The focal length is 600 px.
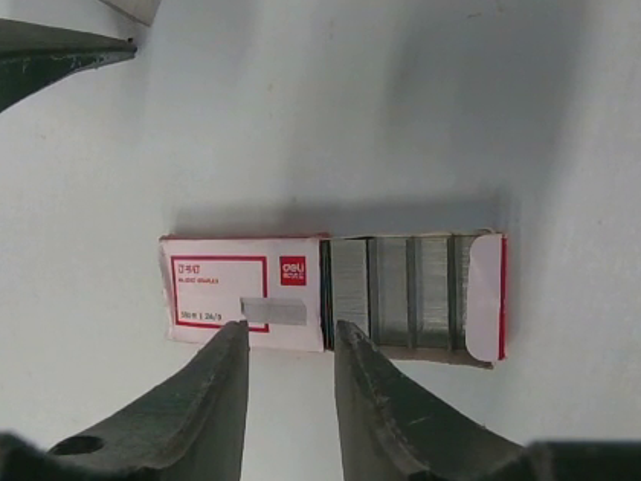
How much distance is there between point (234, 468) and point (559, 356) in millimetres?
108

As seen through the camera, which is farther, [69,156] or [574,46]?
[69,156]

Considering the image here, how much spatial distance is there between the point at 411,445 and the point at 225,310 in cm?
14.5

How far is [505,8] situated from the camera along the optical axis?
0.177 metres

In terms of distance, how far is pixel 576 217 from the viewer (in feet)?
0.563

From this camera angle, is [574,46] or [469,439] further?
[574,46]

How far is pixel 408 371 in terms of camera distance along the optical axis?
0.196 m

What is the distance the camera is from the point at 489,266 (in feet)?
0.566

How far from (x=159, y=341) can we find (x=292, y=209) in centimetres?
8.2

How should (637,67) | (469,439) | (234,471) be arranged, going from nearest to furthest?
1. (469,439)
2. (234,471)
3. (637,67)

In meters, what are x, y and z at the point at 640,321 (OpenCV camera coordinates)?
(0.088, 0.022, 0.166)

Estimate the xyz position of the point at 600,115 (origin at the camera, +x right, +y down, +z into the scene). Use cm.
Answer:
(7.7, -3.4, 16.8)

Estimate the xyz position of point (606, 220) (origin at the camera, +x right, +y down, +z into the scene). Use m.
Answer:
(0.079, -0.005, 0.168)

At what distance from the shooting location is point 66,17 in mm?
254

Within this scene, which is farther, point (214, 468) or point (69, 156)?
point (69, 156)

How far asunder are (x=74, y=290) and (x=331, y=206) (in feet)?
0.436

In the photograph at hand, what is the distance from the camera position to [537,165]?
175mm

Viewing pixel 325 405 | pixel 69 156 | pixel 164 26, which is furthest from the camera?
pixel 69 156

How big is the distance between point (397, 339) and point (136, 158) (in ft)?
0.423

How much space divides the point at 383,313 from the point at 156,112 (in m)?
0.121

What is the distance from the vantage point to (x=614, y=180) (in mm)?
167

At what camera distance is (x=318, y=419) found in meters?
0.212

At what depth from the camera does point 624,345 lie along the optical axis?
6.61 inches
